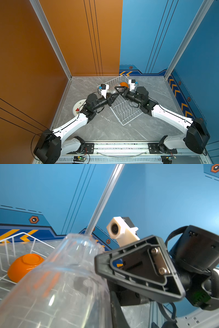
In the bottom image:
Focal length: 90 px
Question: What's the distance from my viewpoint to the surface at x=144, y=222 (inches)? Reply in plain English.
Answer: Relative to the camera, the surface at x=144, y=222 sits at a depth of 26.6 in.

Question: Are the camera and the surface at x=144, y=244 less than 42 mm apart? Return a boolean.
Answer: False

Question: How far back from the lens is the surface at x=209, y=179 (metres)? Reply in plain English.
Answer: Along the camera's viewing axis, the surface at x=209, y=179 is 0.506 m out.

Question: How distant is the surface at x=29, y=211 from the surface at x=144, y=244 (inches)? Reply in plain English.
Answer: Straight-line distance, the surface at x=144, y=244 to the surface at x=29, y=211: 22.1 in.

